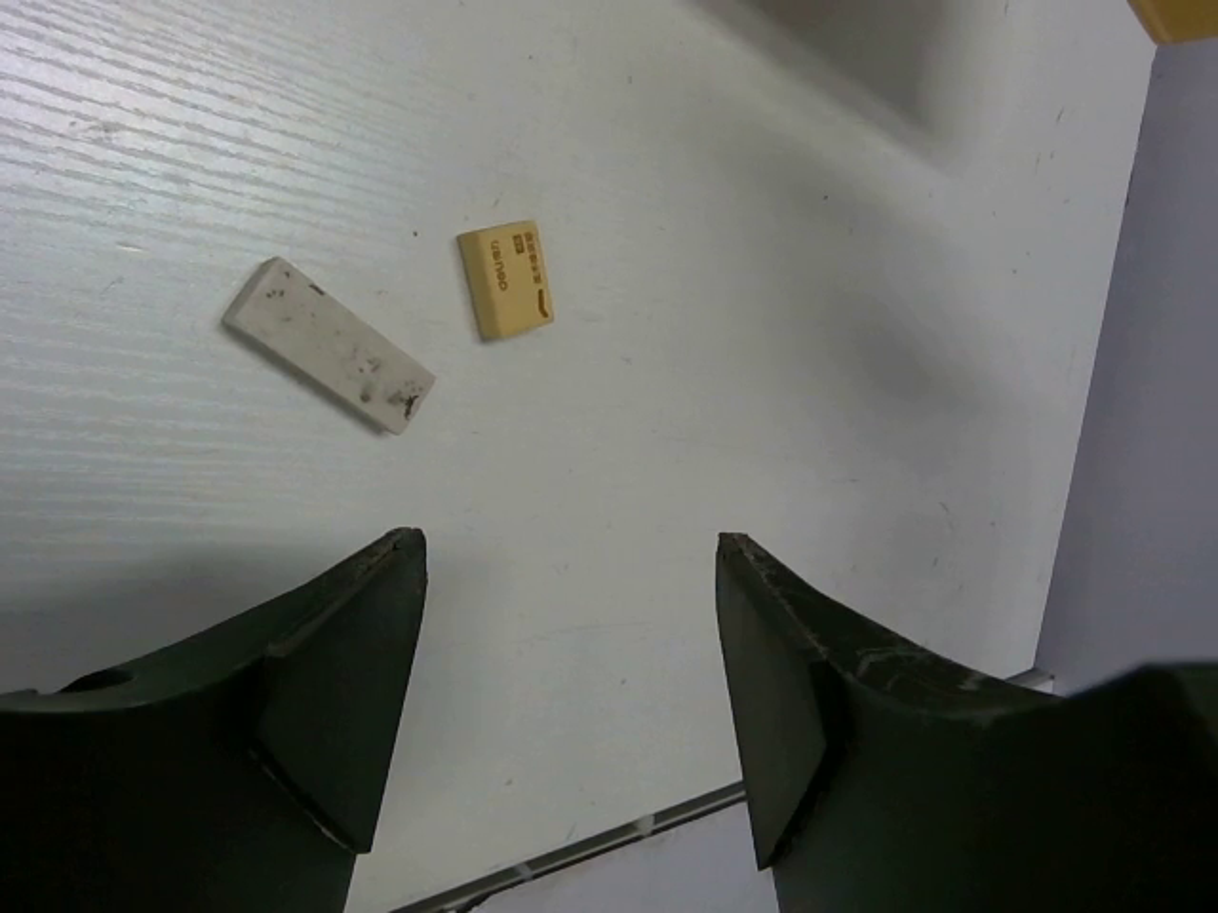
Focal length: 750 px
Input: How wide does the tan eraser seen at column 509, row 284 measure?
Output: I'd put it at 2.4 cm.
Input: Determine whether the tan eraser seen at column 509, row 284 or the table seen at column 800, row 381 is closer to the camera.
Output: That's the tan eraser.
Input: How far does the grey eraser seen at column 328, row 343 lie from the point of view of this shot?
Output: Approximately 19.5 cm.
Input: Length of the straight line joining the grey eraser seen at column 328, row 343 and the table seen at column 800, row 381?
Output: roughly 22.7 cm
